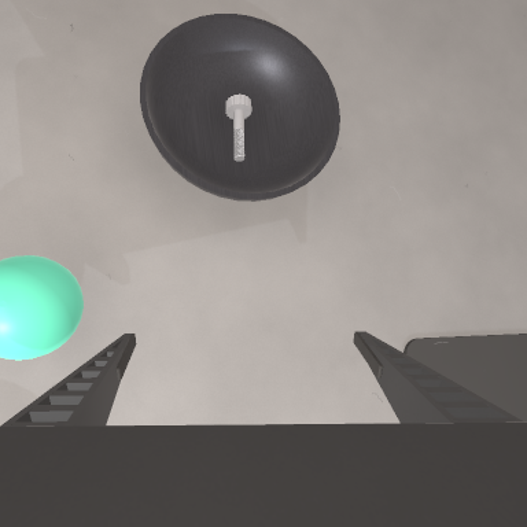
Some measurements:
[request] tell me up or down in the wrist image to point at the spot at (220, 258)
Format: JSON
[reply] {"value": "up"}
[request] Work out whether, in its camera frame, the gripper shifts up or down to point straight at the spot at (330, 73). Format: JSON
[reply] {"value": "up"}
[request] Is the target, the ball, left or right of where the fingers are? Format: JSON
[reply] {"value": "left"}
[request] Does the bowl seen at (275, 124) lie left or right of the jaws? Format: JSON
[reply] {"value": "right"}
